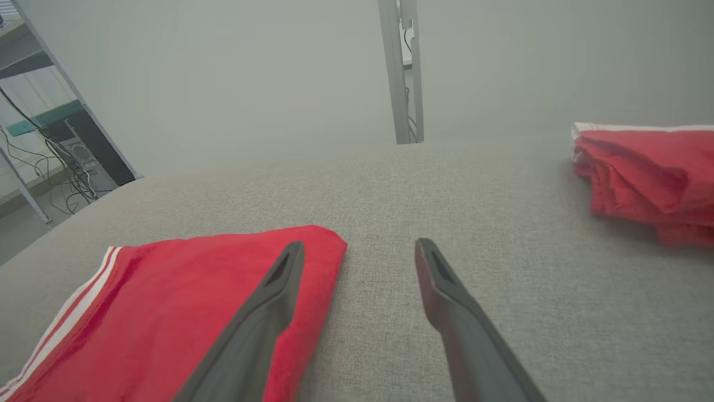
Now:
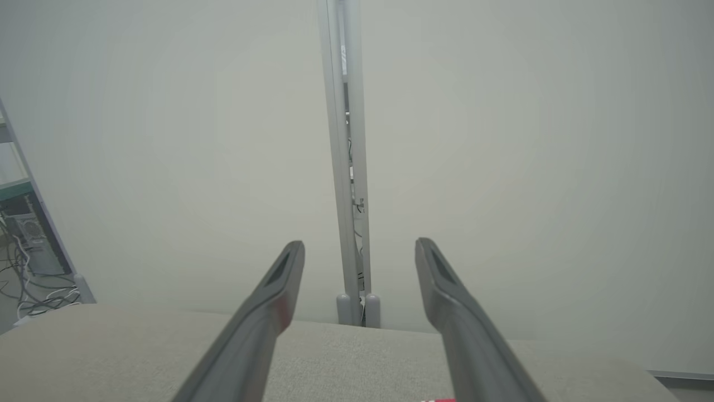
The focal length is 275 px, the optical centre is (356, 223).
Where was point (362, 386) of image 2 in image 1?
[439, 155]
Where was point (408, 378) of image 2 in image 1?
[485, 141]
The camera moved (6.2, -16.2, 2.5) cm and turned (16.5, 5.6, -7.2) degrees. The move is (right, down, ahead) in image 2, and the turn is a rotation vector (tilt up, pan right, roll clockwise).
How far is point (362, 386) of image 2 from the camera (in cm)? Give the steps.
Same point in image 1: (439, 155)
Lens distortion: small
With the camera's turn undone = (439, 155) rotated by (-16.5, -5.6, 7.2) degrees = (411, 245)
Disparity in y = 245 - 386 = -141 px
Pixels from centre = 245 - 223 = 22 px
Depth = (focal length * move down - pixels from centre * move ahead) / disparity = (275 * (-16.2) - 22 * 2.5) / (-141) = (-4455 - 55) / (-141) = -4510 / (-141) = 32.0 cm
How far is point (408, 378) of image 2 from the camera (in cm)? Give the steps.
Same point in image 1: (485, 141)
Lens distortion: small
With the camera's turn undone = (485, 141) rotated by (-16.5, -5.6, 7.2) degrees = (454, 238)
Disparity in y = 238 - 378 = -140 px
Pixels from centre = 238 - 223 = 15 px
Depth = (focal length * move down - pixels from centre * move ahead) / disparity = (275 * (-16.2) - 15 * 2.5) / (-140) = (-4455 - 37.5) / (-140) = -4492.5 / (-140) = 32.1 cm
